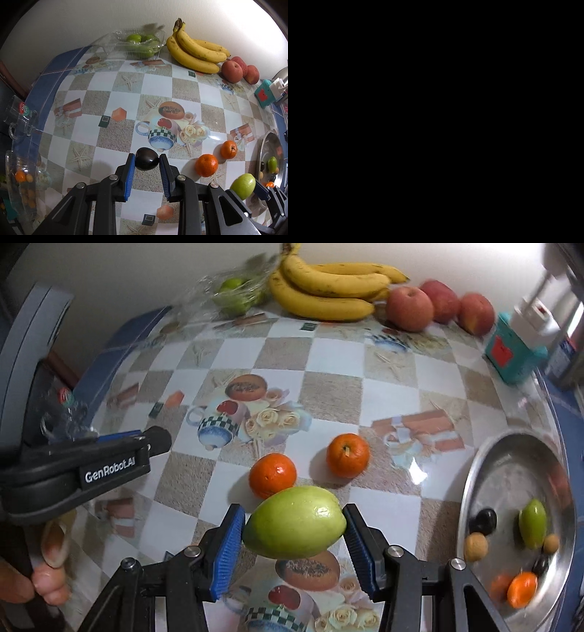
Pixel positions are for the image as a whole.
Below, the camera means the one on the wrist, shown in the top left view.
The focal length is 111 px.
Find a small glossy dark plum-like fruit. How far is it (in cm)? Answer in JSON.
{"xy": [146, 161], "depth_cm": 11.6}
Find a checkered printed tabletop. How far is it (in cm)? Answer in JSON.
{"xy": [156, 84], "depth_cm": 23.6}
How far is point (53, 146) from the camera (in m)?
0.188
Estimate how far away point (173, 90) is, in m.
0.231
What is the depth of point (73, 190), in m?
0.058
